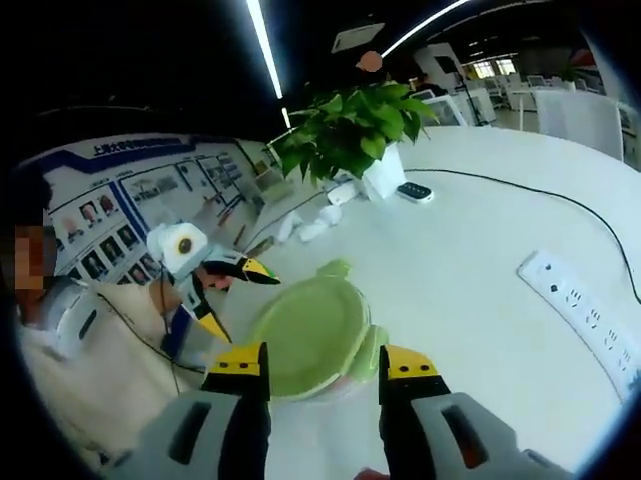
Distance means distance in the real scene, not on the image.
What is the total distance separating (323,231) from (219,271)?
12.67 inches

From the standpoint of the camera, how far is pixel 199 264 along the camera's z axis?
0.884 ft

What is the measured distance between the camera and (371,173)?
50.1cm

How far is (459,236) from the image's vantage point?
304mm

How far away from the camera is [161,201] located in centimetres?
176.6

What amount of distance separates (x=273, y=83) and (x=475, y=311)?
16.412 feet

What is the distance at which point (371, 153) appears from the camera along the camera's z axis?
362 mm

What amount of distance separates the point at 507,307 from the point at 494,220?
0.568 ft

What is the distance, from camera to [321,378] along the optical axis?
158 mm

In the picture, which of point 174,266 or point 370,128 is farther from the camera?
point 370,128

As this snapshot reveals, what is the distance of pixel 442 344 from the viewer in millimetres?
193

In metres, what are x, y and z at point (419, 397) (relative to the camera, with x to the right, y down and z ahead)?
(0.028, 0.049, 0.051)

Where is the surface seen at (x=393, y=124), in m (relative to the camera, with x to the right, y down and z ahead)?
(0.106, -0.212, 0.314)

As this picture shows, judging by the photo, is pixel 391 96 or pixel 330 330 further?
pixel 391 96

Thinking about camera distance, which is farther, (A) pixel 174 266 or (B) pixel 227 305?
(B) pixel 227 305

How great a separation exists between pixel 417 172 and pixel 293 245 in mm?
428

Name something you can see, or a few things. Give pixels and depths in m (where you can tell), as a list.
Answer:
- container [312,338]: 0.206 m
- white power strip [586,305]

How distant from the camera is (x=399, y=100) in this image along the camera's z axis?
369mm
